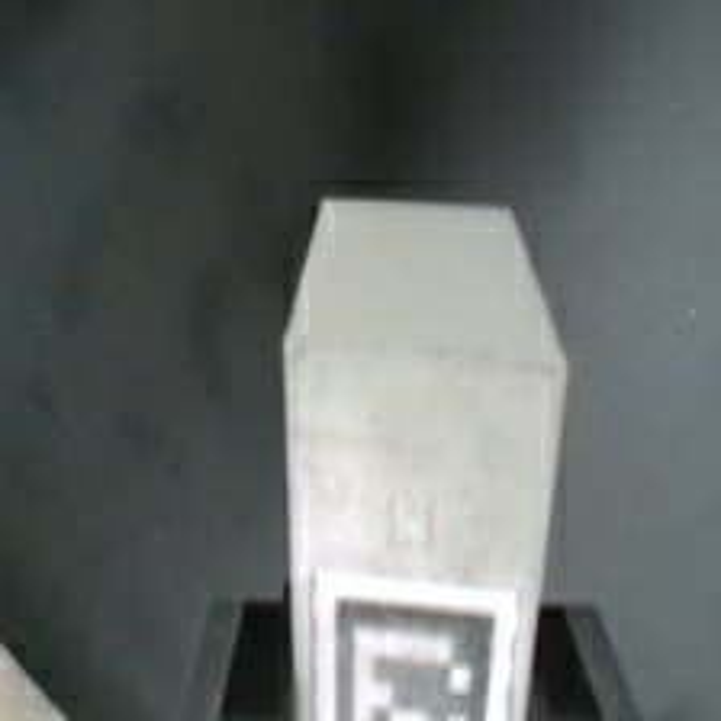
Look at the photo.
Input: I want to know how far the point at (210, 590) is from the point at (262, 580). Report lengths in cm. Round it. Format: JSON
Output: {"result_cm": 2}
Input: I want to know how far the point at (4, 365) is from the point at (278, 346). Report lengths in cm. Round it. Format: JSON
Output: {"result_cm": 9}
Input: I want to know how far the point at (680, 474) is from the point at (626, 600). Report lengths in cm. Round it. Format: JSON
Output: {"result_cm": 3}
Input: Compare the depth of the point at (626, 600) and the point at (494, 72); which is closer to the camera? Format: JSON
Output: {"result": "point at (494, 72)"}
